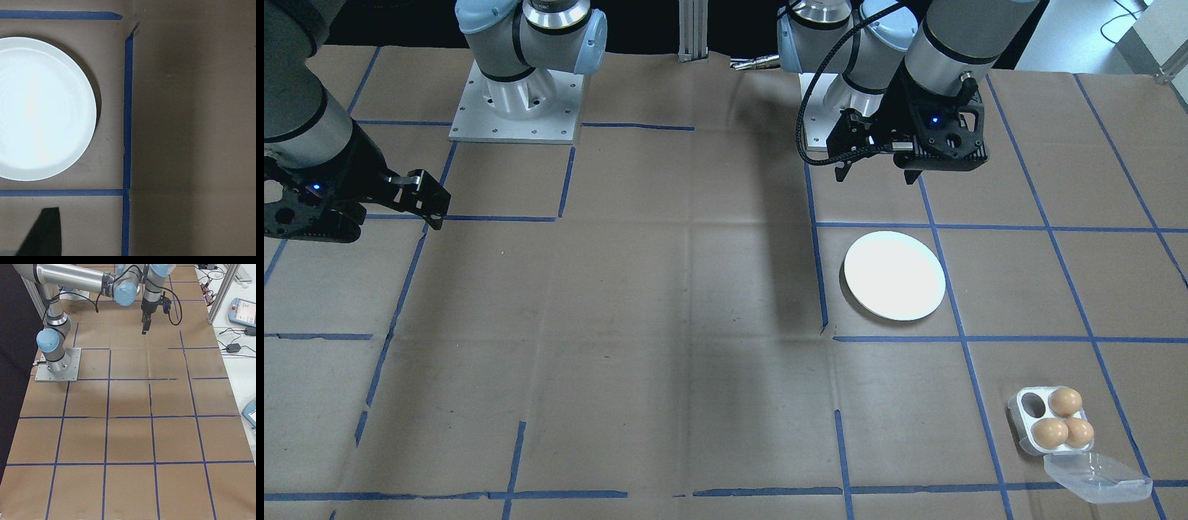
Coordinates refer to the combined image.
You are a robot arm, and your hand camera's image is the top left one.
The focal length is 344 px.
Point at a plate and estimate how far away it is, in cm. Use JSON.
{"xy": [22, 108], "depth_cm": 44.0}
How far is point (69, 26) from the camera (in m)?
0.421
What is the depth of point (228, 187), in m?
0.476
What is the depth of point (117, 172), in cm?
46.7
